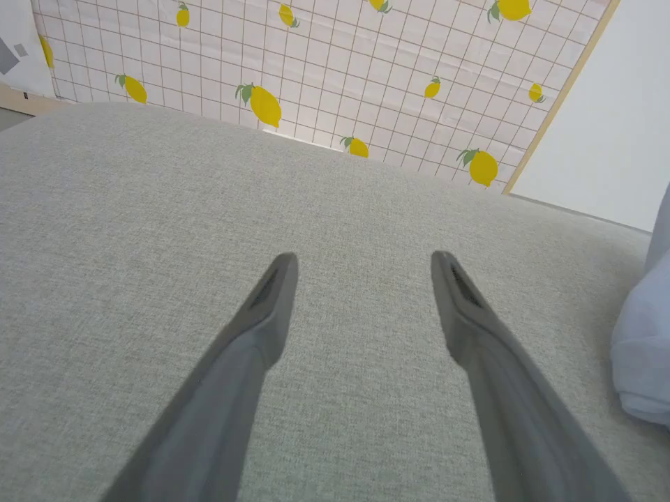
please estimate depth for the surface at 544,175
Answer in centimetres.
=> 104.3 cm
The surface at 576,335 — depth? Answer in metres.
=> 0.225 m
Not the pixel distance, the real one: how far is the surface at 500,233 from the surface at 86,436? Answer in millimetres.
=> 320 mm
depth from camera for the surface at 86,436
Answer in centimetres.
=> 13.8 cm
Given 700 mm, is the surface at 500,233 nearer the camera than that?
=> yes
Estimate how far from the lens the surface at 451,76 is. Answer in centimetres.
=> 74.9 cm
